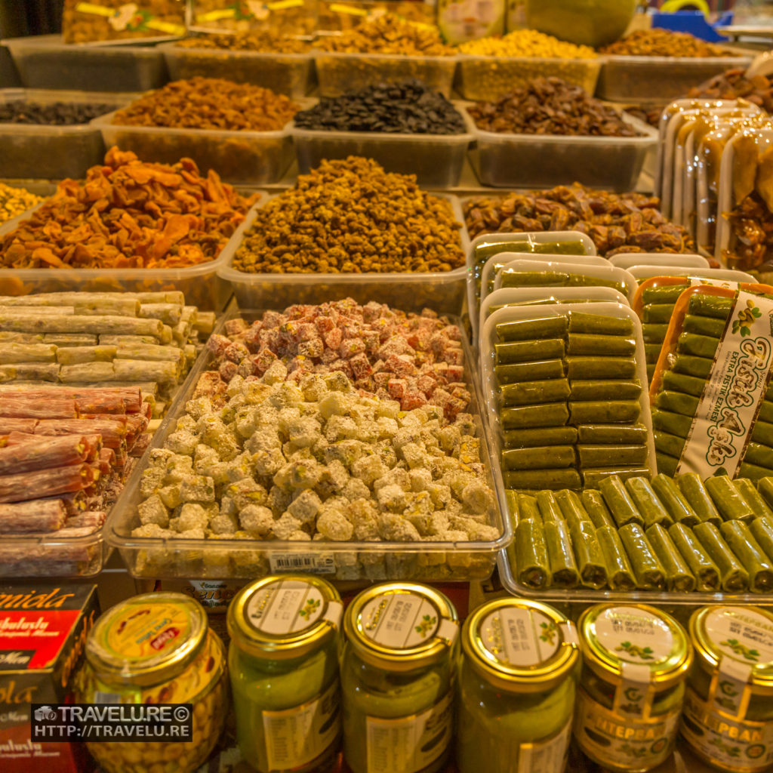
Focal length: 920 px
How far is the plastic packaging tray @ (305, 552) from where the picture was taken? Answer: about 602mm
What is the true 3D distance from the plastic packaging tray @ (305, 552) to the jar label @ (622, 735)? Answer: about 223mm
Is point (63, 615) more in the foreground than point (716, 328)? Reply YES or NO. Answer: YES
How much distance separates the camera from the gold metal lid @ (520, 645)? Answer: about 519mm
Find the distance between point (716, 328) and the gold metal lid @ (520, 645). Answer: about 361mm
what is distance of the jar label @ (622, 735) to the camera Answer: about 532mm
